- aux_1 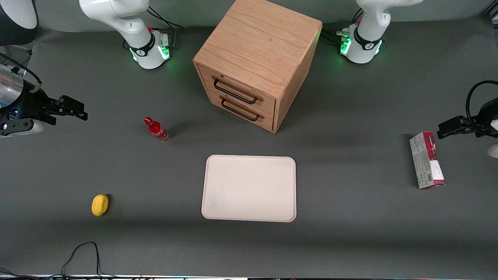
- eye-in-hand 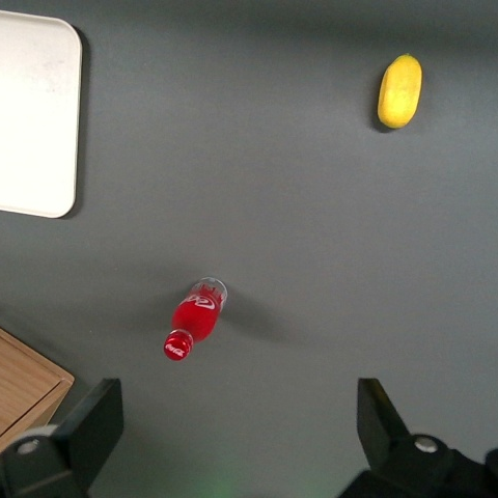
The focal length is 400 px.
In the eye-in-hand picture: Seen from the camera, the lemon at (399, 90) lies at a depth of fifty centimetres.
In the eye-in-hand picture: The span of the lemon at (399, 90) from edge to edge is five centimetres.
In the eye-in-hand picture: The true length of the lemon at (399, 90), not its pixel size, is nine centimetres.
